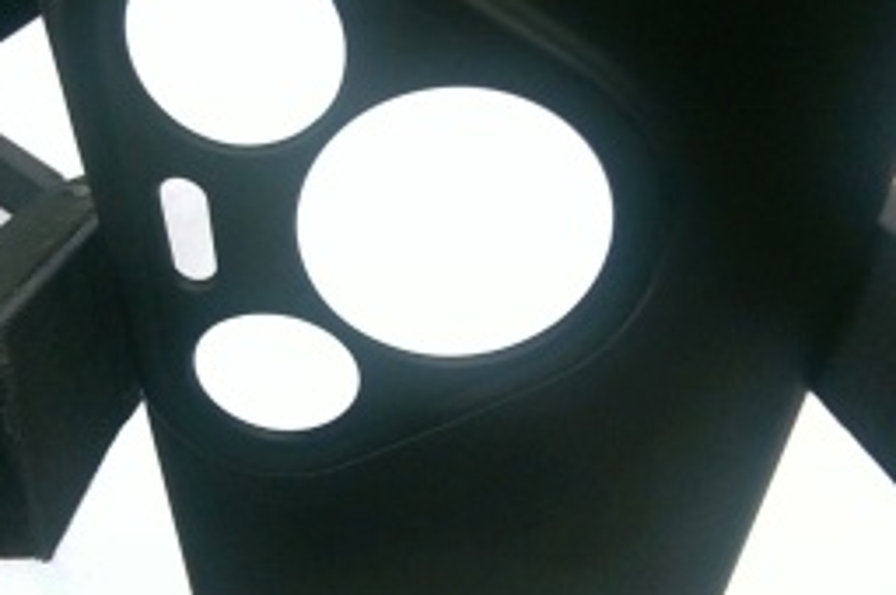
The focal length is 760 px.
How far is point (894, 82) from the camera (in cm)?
6.9
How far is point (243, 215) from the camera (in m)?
0.07
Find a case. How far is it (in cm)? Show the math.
Location: (509, 236)
Opposite edges: (99, 222), (876, 222)
Size in pixels = 876 - 99 = 777 px
True size ≈ 7.8 cm
Depth = focal length × true size / size in pixels = 760 × 7.8 / 777 = 7.6 cm
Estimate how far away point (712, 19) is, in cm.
6.5
